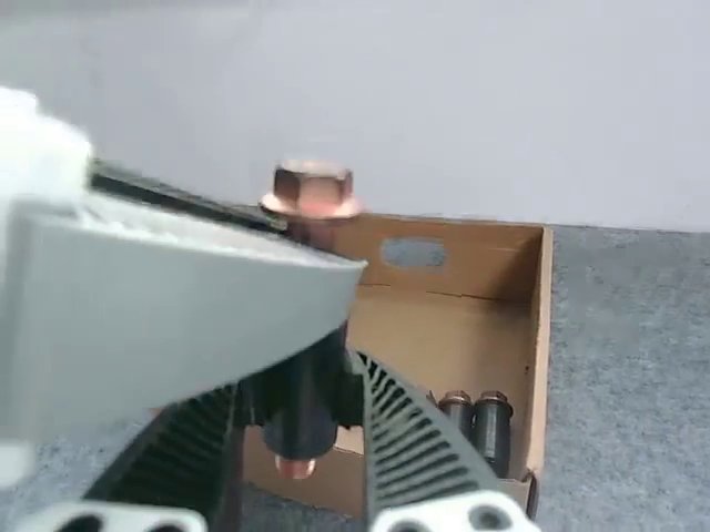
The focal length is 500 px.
the depth at point (284, 472)?
12.5 centimetres
the depth at point (575, 184)?
43.6 centimetres
the depth at point (433, 305)?
39.5 centimetres
the depth at point (570, 188)?
43.9 centimetres
the depth at point (352, 71)?
44.2 centimetres
